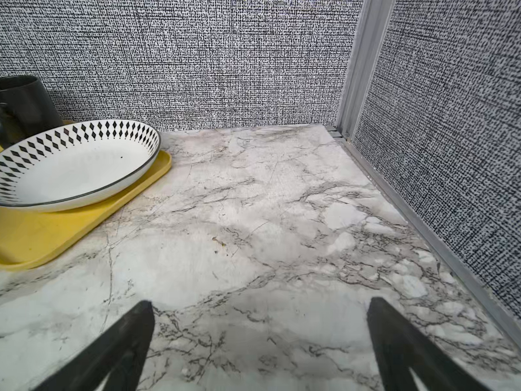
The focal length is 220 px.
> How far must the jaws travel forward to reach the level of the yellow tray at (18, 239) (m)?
0.126 m
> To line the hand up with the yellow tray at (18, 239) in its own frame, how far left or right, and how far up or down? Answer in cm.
Left: 26.5 cm / down: 6.5 cm
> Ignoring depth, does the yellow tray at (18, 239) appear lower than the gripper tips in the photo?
No
